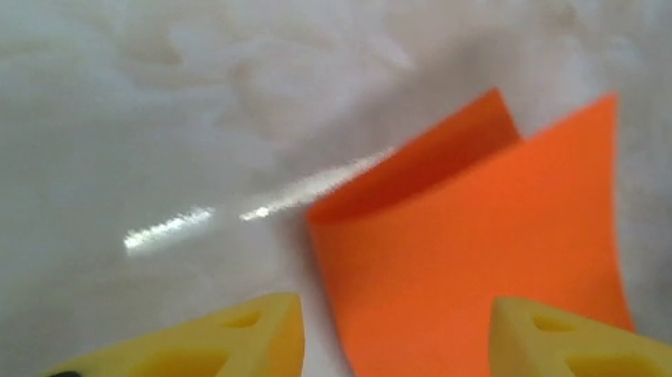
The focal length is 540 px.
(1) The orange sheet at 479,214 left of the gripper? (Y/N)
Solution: N.
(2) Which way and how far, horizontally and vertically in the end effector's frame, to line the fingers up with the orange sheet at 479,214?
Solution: Right 2.6 centimeters / down 3.0 centimeters.
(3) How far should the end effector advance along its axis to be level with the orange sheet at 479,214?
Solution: About 7.3 centimeters.
